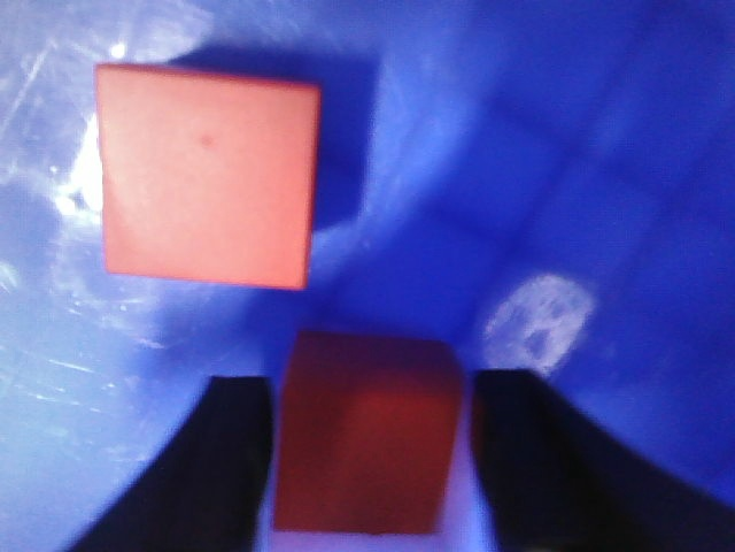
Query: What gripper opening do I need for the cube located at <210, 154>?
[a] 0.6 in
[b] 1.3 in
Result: [b] 1.3 in
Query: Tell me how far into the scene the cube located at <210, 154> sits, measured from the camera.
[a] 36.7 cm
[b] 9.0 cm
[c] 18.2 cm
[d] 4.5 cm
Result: [b] 9.0 cm
